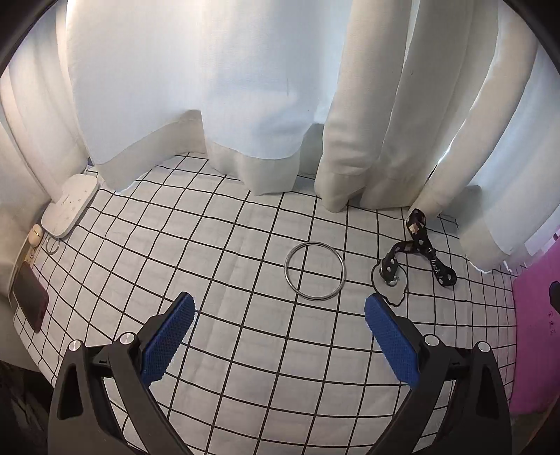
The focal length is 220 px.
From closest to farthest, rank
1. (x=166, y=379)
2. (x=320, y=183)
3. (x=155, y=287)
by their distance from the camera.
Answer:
(x=166, y=379) < (x=155, y=287) < (x=320, y=183)

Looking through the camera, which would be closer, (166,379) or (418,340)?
(418,340)

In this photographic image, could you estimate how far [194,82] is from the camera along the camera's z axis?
0.771ft

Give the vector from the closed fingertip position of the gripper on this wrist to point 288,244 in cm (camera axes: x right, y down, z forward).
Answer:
(1.1, -2.2, 11.8)

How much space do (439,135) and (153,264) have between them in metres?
0.366

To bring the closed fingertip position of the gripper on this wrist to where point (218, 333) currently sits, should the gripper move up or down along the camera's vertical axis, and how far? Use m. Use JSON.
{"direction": "down", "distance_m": 0.062}

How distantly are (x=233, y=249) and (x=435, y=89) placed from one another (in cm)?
28.3

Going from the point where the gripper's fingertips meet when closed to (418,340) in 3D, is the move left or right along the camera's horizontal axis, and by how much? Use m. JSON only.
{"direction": "right", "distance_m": 0.054}

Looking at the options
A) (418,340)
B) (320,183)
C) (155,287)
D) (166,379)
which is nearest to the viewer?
(418,340)

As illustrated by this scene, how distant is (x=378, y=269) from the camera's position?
0.236 metres

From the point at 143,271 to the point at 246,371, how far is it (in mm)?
160

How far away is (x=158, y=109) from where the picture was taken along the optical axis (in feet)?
0.779

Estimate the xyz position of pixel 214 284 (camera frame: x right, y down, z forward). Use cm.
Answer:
(-6.9, 5.4, 21.5)

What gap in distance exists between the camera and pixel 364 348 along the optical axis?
187mm

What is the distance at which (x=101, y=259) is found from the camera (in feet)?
0.696

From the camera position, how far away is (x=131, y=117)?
21.3 centimetres

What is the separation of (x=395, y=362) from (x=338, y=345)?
0.137 m

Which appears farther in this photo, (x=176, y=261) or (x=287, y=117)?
(x=176, y=261)

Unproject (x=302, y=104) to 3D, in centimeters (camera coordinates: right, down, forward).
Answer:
(2.3, -12.8, 18.5)

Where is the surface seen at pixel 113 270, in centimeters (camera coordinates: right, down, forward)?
(-20.9, 4.6, 20.8)

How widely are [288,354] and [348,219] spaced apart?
183 mm

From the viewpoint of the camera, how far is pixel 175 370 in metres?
0.160

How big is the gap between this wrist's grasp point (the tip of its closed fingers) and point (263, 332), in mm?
89

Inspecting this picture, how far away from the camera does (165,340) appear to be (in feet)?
0.236

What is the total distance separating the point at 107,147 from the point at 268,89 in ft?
0.772

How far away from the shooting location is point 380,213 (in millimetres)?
287

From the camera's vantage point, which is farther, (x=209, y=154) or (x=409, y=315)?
(x=209, y=154)
